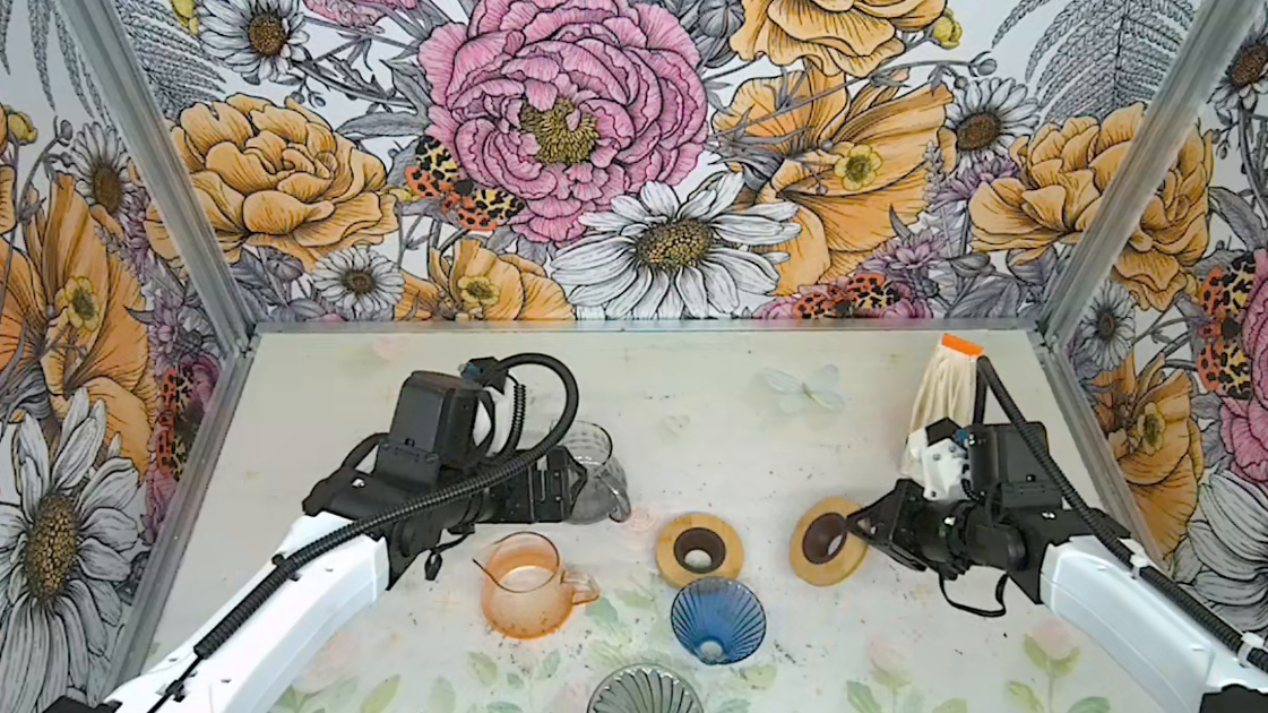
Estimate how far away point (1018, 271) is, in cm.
122.1
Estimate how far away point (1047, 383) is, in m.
1.198
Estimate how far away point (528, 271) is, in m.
1.207
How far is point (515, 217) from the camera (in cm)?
113.8
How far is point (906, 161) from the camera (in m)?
1.079
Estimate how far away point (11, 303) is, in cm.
80.7
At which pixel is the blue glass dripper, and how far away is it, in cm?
(708, 615), 90.9 cm
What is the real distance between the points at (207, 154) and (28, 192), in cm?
25.9
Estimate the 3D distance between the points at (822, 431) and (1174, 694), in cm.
63.3
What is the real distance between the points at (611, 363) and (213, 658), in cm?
79.1
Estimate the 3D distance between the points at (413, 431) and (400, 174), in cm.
55.5
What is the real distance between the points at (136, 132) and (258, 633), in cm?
76.1
